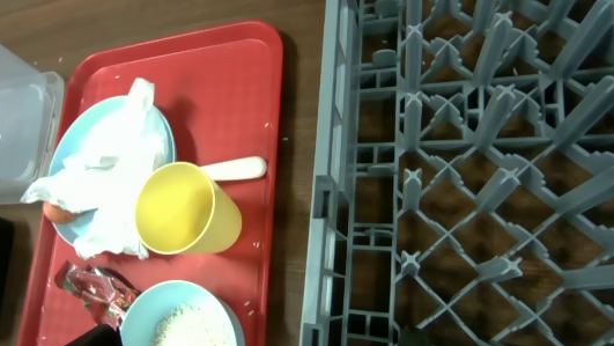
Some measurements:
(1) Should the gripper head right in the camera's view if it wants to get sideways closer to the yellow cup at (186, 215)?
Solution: No
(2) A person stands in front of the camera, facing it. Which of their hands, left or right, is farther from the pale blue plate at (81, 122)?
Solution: Left
